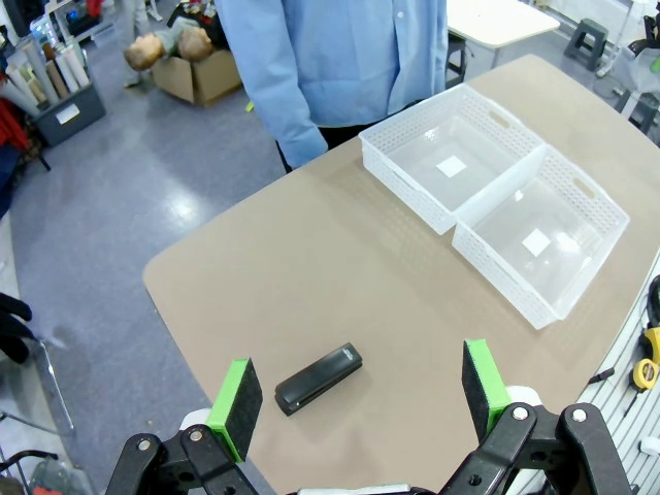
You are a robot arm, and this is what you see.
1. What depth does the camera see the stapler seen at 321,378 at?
Depth: 434 mm.
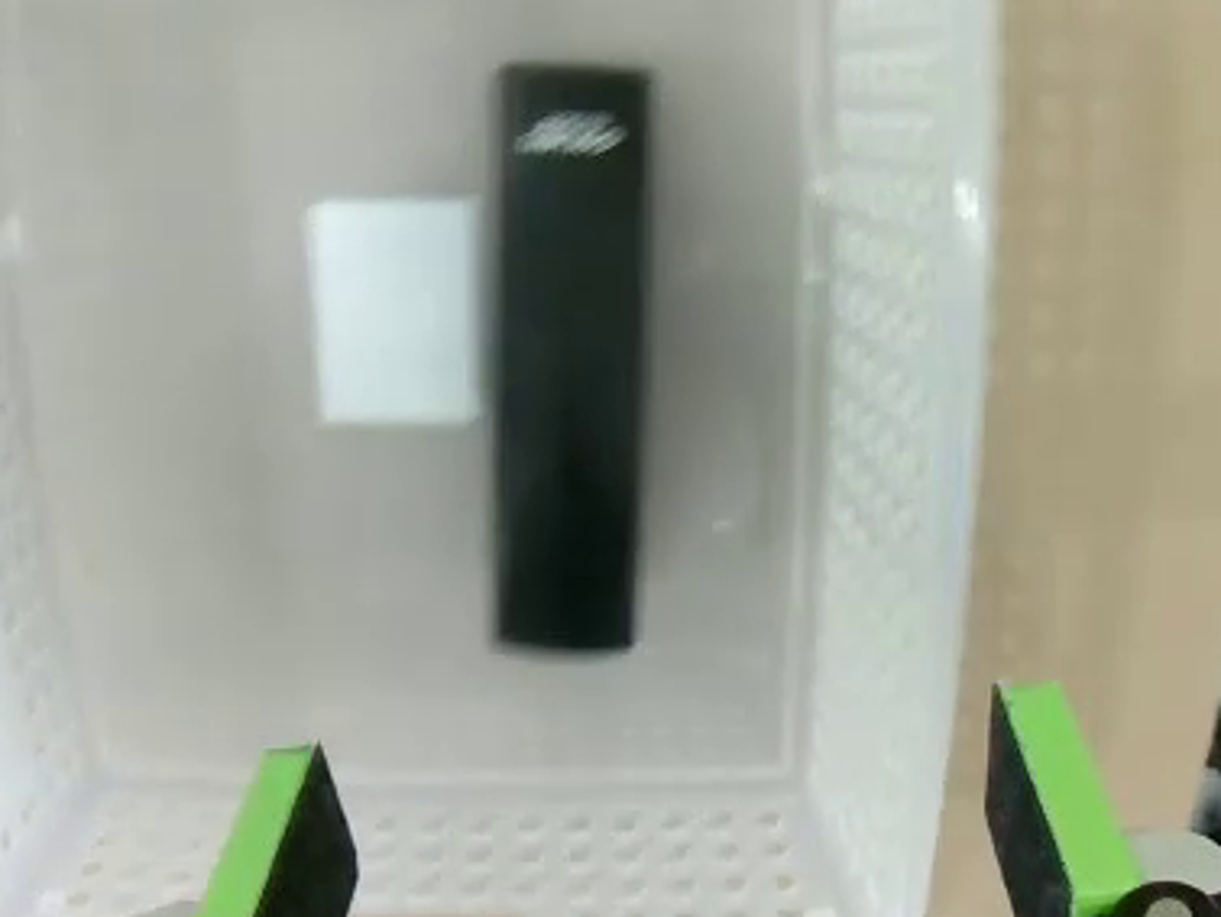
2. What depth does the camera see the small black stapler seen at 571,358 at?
Depth: 215 mm.
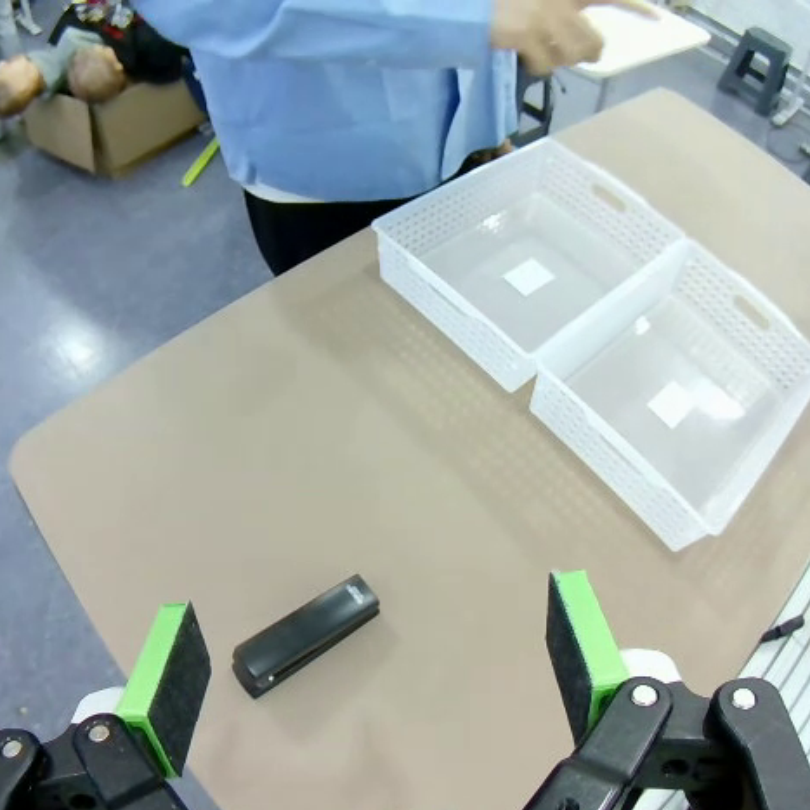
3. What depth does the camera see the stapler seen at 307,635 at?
Depth: 433 mm.
